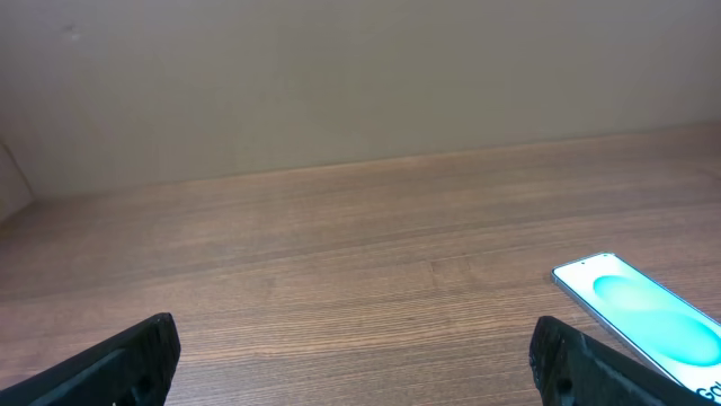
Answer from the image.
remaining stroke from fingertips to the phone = 134 millimetres
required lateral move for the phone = right
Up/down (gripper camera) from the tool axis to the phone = down
